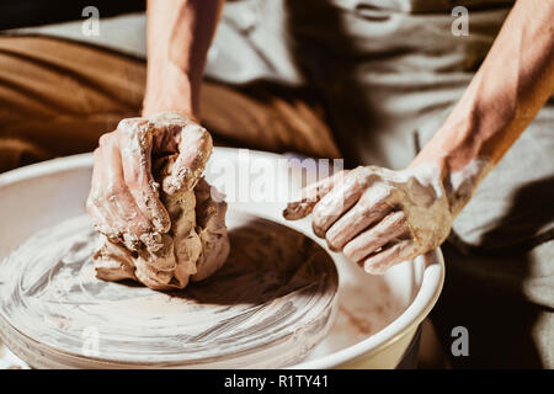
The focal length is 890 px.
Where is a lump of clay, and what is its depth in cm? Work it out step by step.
Pixel: (177, 244)
Endpoints: (106, 280), (223, 201)
Size in the image = √((223 - 106)² + (280 - 201)²) = 141 px
Real size ≈ 14.5 cm
Distance = focal length × real size / size in the image = 890 × 14.5 / 141 = 91.5 cm
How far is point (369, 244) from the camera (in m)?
0.930
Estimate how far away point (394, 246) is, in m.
0.934
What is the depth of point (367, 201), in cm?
92.7
